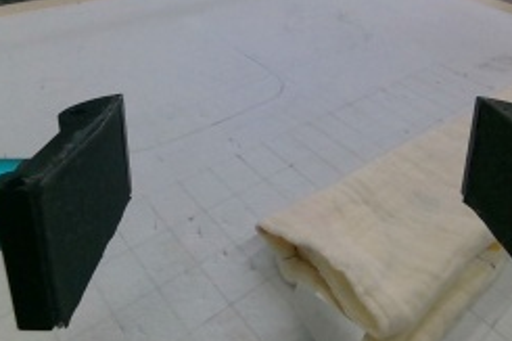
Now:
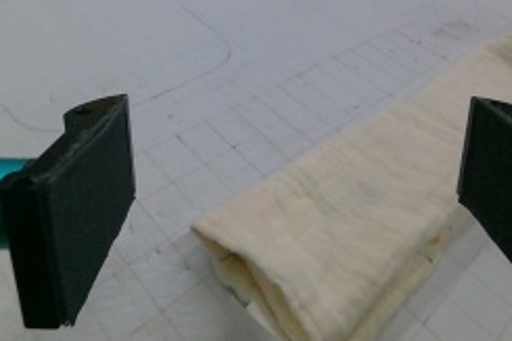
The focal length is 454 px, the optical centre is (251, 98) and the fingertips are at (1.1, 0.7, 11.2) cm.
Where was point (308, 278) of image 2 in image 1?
[371, 271]
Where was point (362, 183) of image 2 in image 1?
[417, 192]
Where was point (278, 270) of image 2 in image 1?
[342, 259]
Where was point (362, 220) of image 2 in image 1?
[420, 224]
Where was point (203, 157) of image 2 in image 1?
[263, 174]
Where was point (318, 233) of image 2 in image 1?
[377, 236]
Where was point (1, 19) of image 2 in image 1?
[78, 63]
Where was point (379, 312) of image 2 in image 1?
[444, 311]
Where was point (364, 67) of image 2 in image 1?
[412, 97]
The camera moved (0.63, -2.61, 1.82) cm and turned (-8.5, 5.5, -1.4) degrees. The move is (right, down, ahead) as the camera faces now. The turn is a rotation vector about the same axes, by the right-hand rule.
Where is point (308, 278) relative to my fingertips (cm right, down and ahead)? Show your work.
Same point in image 1: (371, 271)
Lens distortion: small
Without the rotation = (371, 271) rotated by (8.5, -5.5, 1.4) degrees = (318, 197)
Shift in y = 197 - 278 = -81 px
Pixels from centre = 197 - 98 = 99 px
Depth = (focal length · move down - pixels from centre · move ahead) / shift = (454 · (-2.61) - 99 · 1.82) / (-81) = (-1184.94 - 180.18) / (-81) = -1365.12 / (-81) = 16.9 cm
Right of the camera = (x - centre x) · depth / focal length = (308 - 251) · 16.9 / 454 = 2.1 cm
Down from the camera = (y - centre y) · depth / focal length = (278 - 98) · 16.9 / 454 = 6.7 cm
Offset = (right, down, depth) - fingertips = (2.1, 6.7, 16.9) - (1.1, 0.7, 11.2) = (1.0, 6.0, 5.7) cm
Between the fingers? no
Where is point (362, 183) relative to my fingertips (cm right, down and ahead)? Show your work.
Same point in image 1: (417, 192)
Lens distortion: small
Without the rotation = (417, 192) rotated by (8.5, -5.5, 1.4) degrees = (365, 125)
Shift in y = 125 - 183 = -58 px
Pixels from centre = 125 - 98 = 27 px
Depth = (focal length · move down - pixels from centre · move ahead) / shift = (454 · (-2.61) - 27 · 1.82) / (-58) = (-1184.94 - 49.14) / (-58) = -1234.08 / (-58) = 21.3 cm
Right of the camera = (x - centre x) · depth / focal length = (362 - 251) · 21.3 / 454 = 5.2 cm
Down from the camera = (y - centre y) · depth / focal length = (183 - 98) · 21.3 / 454 = 4.0 cm
Offset = (right, down, depth) - fingertips = (5.2, 4.0, 21.3) - (1.1, 0.7, 11.2) = (4.1, 3.3, 10.1) cm
Between the fingers? no
